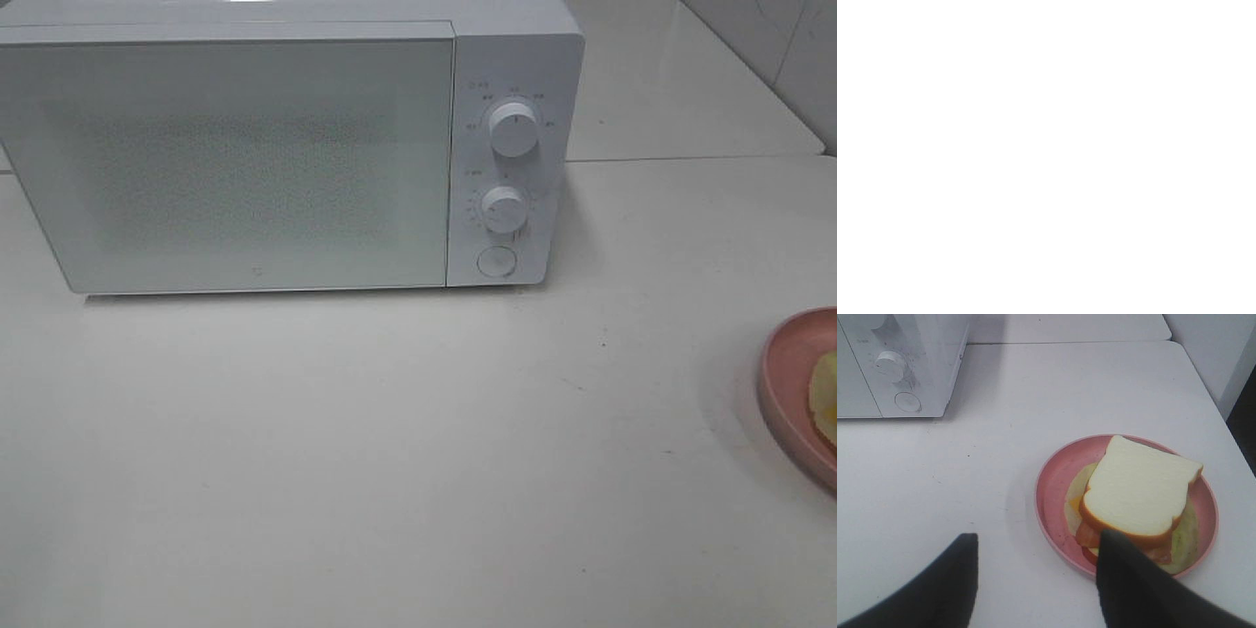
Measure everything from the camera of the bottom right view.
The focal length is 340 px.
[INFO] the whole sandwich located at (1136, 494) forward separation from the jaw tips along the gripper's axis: 9 in.
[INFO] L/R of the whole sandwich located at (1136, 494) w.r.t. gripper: Right.
